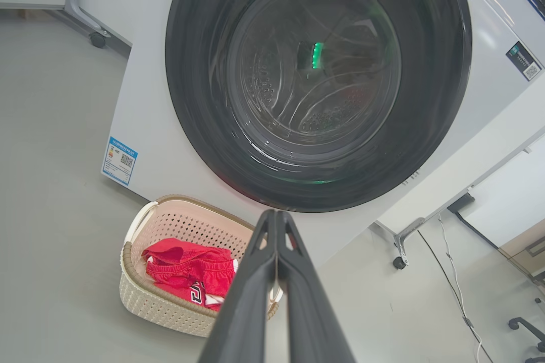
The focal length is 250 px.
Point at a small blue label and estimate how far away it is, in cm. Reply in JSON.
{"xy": [121, 155], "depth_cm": 52.7}
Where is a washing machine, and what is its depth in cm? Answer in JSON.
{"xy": [298, 102], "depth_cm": 46.5}
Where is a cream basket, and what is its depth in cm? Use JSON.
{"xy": [177, 217], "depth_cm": 51.1}
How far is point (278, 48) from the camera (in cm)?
42.3
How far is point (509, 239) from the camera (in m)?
2.846
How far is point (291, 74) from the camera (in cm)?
44.4
